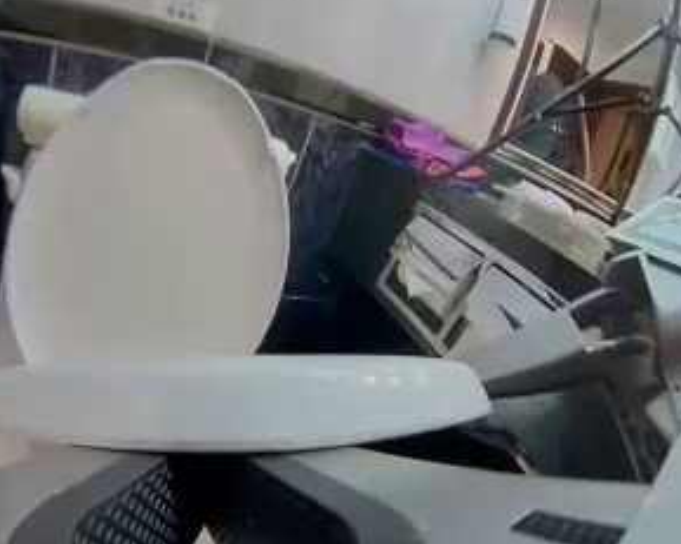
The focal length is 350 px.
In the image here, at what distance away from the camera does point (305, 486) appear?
7.6 cm

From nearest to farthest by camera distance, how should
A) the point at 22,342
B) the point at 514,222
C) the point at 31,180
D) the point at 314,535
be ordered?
1. the point at 314,535
2. the point at 31,180
3. the point at 22,342
4. the point at 514,222

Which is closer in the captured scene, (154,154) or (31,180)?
(31,180)

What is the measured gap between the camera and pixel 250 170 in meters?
0.417

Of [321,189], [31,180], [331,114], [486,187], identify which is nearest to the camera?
[31,180]

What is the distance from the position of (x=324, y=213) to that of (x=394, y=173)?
0.179 m

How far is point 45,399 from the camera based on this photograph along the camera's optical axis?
7.1cm

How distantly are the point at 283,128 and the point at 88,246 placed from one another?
1.361ft

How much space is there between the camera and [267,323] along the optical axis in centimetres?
50.2

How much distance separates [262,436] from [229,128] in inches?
15.10

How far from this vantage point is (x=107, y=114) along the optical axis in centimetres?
29.7

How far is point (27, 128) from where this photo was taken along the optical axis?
1.080 ft

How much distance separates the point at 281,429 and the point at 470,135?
0.910 meters

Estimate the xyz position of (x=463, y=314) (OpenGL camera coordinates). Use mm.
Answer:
(173, -60, -531)

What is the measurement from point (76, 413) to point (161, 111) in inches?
14.44

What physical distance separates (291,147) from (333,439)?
0.625 m

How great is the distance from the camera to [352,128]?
2.257 ft

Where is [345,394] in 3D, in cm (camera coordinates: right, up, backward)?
(0.2, -3.1, -9.2)

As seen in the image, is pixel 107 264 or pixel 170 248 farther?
pixel 170 248

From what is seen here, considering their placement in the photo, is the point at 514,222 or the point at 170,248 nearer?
the point at 170,248

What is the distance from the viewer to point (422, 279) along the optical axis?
574 millimetres

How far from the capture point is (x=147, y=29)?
1.338 ft

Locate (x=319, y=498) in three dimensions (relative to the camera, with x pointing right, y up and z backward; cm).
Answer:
(-0.2, -4.8, -7.2)
